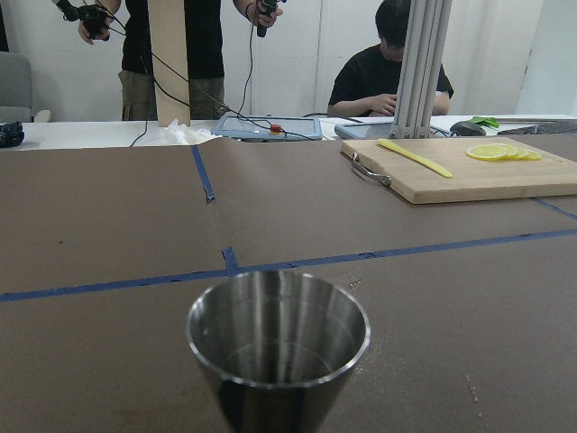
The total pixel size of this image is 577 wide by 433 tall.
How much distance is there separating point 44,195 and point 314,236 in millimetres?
316

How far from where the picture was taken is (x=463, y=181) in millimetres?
529

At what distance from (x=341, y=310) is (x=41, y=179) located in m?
0.52

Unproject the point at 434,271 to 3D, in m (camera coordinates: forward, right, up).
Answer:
(0.363, 0.126, -0.046)

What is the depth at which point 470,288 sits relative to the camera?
0.34 meters

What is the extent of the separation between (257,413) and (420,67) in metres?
0.73

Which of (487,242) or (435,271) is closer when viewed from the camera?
(435,271)

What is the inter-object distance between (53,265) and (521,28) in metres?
2.68

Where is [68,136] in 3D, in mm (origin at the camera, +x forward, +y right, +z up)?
(1105, -581, 217)

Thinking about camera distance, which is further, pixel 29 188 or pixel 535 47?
pixel 535 47

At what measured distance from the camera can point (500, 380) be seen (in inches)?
9.91

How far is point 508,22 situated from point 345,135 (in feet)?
6.07

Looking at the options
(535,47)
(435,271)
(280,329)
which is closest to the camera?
(280,329)

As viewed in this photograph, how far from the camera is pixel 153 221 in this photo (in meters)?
0.43

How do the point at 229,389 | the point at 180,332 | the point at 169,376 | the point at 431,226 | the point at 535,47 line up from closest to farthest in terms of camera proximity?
1. the point at 229,389
2. the point at 169,376
3. the point at 180,332
4. the point at 431,226
5. the point at 535,47

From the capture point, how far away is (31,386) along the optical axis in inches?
9.15

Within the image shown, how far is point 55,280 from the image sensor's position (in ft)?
1.07

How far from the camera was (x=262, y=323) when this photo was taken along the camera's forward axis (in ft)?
0.45

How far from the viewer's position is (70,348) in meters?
0.26

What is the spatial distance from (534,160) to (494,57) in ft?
7.24

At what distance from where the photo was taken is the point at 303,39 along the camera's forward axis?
99.49 inches

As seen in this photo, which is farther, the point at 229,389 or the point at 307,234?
the point at 307,234

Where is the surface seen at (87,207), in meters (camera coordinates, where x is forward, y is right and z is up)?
(0.455, -0.219, 0.012)
